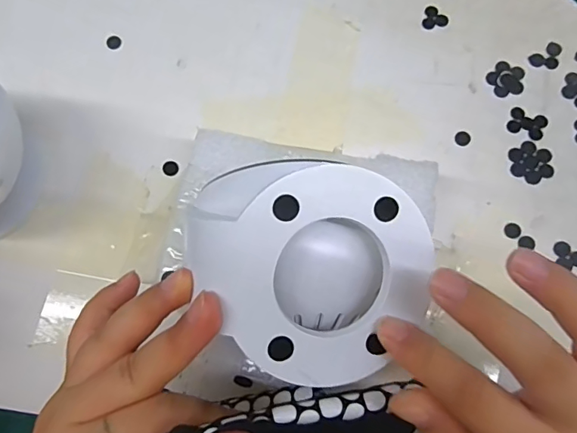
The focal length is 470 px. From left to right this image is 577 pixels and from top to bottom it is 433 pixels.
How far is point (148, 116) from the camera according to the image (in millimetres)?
327

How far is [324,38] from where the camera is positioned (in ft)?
1.118

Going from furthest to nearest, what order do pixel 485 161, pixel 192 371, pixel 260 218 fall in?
pixel 485 161, pixel 192 371, pixel 260 218

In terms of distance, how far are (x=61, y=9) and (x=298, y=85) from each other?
18.9 cm

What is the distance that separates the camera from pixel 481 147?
0.322 m

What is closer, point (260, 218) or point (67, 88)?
point (260, 218)

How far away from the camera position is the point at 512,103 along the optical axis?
33.1cm

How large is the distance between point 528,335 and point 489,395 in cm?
2.7

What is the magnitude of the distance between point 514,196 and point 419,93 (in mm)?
95

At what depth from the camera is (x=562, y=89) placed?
0.332 metres

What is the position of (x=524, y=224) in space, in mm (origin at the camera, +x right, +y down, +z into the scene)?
(153, 5, 307)

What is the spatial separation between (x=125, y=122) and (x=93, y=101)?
0.028 metres

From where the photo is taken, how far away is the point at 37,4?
14.03 inches

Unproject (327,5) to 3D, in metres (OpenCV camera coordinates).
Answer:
(0.029, -0.154, 0.346)

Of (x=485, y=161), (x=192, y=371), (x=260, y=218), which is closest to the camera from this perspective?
(x=260, y=218)

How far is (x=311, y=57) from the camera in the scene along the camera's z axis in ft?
1.103

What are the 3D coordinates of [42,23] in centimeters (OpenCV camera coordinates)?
(-18.2, -14.2, 34.9)

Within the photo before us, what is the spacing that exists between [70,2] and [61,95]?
79 millimetres

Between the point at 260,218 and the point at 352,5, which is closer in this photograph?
the point at 260,218

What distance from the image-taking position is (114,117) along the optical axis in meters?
0.327

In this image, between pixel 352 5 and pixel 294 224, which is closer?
pixel 294 224

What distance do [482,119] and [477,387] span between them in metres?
0.216

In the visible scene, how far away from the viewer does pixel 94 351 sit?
189 mm
